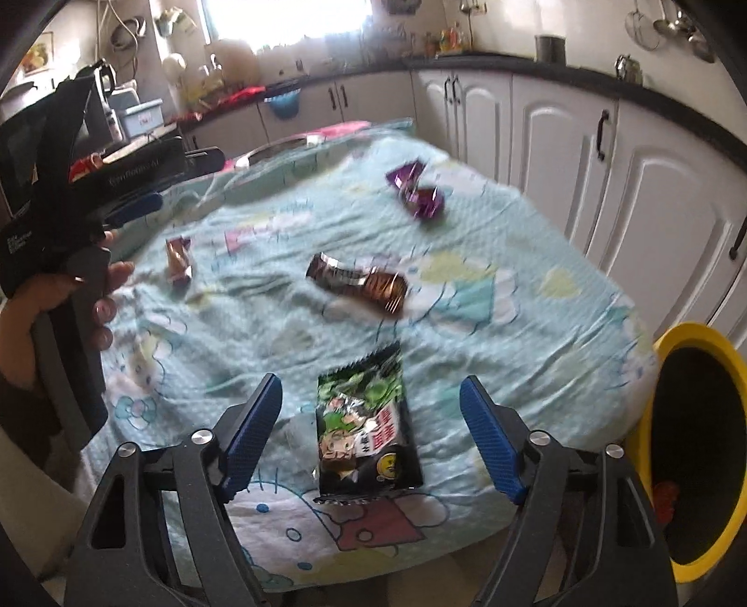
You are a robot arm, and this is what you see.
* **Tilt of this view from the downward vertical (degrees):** 43°
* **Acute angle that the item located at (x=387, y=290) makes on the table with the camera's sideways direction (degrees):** 27°
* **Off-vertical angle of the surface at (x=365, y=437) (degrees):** 78°
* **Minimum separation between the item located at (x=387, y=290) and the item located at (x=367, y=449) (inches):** 1.4 inches
